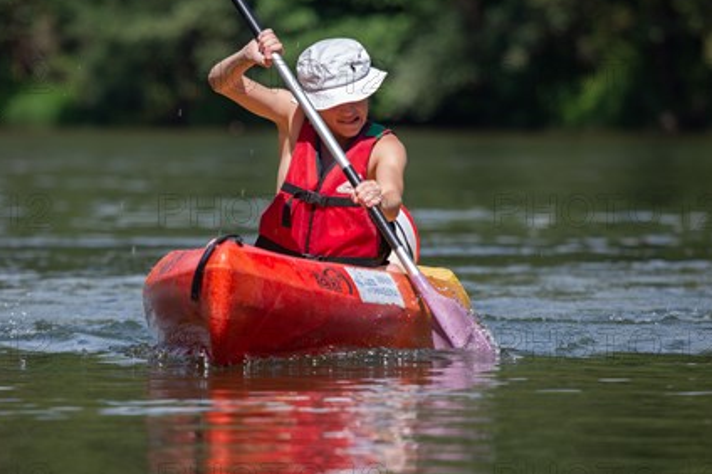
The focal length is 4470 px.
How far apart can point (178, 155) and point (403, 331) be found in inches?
2268

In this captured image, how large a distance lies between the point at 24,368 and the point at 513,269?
39.4 ft

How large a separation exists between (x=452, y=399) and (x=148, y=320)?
11.6 ft

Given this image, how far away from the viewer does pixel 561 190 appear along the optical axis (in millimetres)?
53460

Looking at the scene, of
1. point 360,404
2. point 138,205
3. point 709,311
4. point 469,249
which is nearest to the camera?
point 360,404

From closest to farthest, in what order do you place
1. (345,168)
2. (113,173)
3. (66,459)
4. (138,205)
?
(66,459)
(345,168)
(138,205)
(113,173)

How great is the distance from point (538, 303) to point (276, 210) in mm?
5746

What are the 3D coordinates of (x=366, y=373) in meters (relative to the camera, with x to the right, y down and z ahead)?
(0.05, 0.62, 20.14)

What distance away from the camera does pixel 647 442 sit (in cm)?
1568

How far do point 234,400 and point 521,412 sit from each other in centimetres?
130

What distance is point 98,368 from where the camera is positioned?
20.6m

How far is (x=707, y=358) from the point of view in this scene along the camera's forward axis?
2137 cm

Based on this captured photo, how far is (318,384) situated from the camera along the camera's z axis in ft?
63.1

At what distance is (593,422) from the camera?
660 inches

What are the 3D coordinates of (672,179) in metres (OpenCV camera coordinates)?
(4.14, -0.76, 58.60)

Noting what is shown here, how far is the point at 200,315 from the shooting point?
20.0 m

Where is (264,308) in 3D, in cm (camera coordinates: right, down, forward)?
(-41, 32, 1997)

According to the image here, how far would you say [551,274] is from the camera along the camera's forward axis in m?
31.1

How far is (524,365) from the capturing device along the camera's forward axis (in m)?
20.9

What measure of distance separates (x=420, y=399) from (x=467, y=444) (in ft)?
8.75

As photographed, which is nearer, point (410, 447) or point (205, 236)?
point (410, 447)

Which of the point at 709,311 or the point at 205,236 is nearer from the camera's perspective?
the point at 709,311

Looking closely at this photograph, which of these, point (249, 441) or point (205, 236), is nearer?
point (249, 441)
